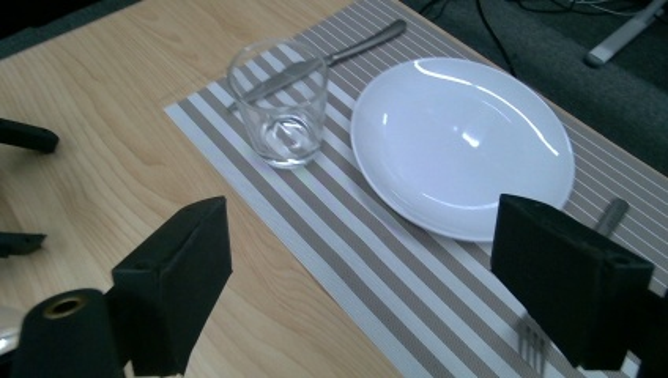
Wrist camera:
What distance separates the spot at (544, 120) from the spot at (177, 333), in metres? around 0.361 metres
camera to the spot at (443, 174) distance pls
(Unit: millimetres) around 308 millimetres
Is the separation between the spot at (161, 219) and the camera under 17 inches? yes
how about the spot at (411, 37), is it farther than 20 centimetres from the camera yes
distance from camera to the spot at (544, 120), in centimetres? around 32.6 centimetres
